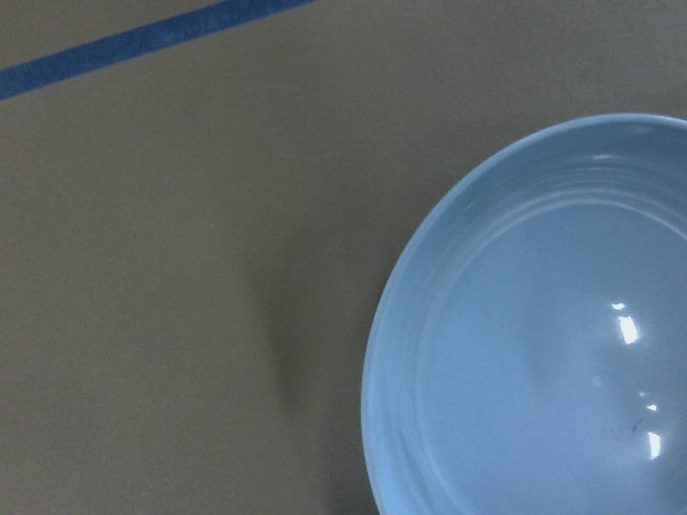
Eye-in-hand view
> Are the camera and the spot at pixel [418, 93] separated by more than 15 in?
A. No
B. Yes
A. No
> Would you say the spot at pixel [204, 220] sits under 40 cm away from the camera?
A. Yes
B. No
A. Yes
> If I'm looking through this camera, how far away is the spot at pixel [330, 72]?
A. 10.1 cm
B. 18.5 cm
B. 18.5 cm
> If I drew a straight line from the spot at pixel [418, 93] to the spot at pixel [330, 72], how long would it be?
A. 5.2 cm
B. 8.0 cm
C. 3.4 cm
C. 3.4 cm
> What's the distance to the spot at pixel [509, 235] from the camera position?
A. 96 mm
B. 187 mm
B. 187 mm
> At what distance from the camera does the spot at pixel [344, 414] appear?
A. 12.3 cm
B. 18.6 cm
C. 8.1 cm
B. 18.6 cm
